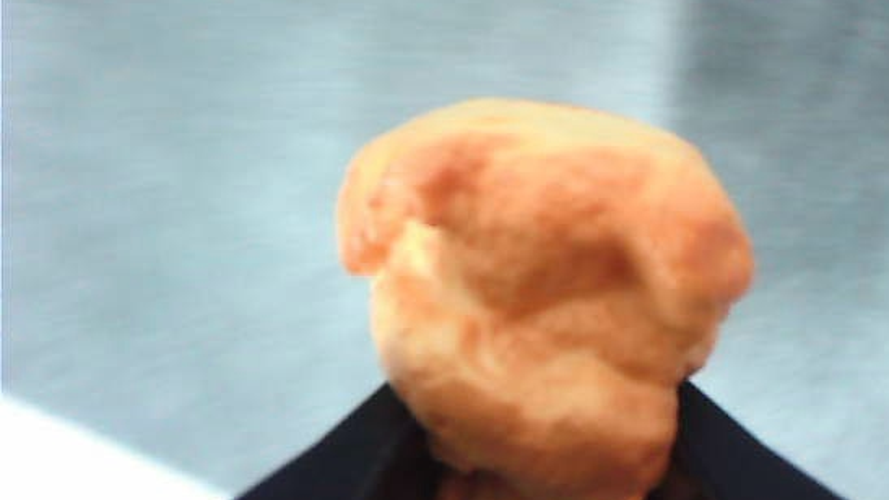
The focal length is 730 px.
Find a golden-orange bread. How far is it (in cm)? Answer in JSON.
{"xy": [555, 250], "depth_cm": 7.6}
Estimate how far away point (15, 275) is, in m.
0.29
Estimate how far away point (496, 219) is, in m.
0.08
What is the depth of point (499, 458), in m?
0.08
